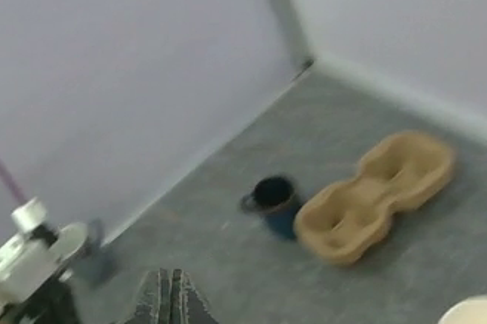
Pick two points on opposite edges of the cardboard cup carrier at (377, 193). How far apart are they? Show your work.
True size ≈ 22.1 cm
Edge pixels: (309, 250), (440, 141)
Size in the image = √((440 − 309)² + (250 − 141)²) = 170 px
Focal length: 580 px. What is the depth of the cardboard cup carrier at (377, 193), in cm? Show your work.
Depth = focal length × true size / size in the image = 580 × 22.1 / 170 = 75.4 cm
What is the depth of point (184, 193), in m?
0.996
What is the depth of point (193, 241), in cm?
91.3
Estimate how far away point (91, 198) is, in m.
1.032
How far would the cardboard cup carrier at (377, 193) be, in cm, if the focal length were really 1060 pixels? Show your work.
Depth = focal length × true size / size in the image = 1060 × 22.1 / 170 = 137.8 cm
